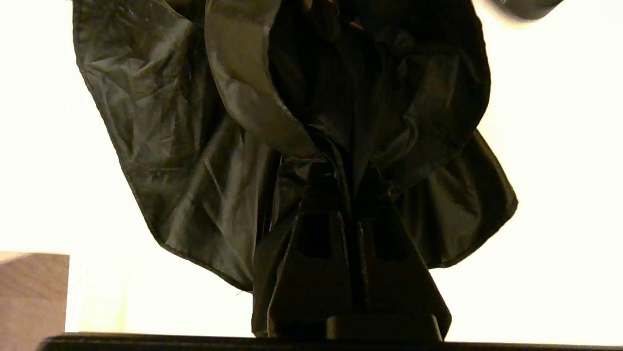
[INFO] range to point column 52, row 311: 0.639 m
